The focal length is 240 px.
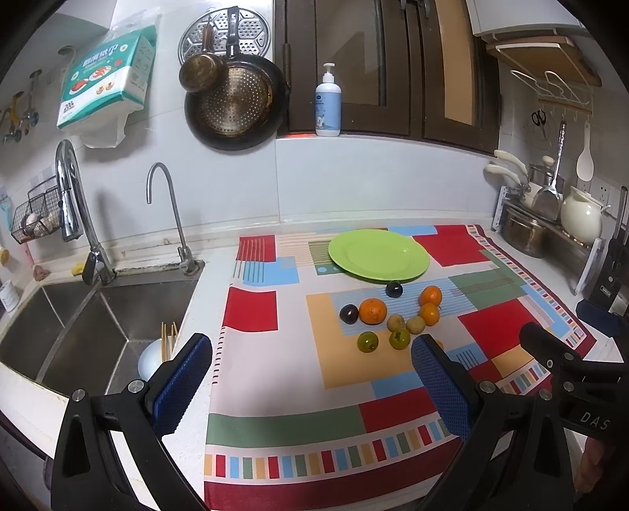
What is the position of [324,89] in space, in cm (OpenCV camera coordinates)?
(3.0, -40.0, 43.6)

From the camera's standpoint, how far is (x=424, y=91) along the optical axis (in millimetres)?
499

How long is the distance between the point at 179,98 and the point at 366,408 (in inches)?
26.08

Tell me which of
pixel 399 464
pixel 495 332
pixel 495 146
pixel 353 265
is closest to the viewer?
pixel 399 464

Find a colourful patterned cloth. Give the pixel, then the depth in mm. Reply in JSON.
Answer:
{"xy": [275, 377], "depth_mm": 273}

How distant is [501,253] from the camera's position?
1.751 ft

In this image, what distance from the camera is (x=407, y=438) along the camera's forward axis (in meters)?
0.20

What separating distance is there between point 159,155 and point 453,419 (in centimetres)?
64.6

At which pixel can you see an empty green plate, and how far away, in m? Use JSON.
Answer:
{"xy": [378, 254], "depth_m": 0.517}

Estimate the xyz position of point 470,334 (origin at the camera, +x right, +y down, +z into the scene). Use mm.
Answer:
(252, 107, 312)

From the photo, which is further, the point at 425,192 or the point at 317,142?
the point at 425,192

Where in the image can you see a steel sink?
(78, 334)

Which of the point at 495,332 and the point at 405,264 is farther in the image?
the point at 405,264

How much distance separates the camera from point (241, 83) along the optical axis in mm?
364

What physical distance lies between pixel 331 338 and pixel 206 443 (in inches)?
8.53

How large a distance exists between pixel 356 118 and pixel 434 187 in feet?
0.94

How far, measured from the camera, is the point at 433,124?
1.817 feet

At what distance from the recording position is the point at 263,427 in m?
0.21

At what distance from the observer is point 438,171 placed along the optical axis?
1.864 ft

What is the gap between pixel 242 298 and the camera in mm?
394
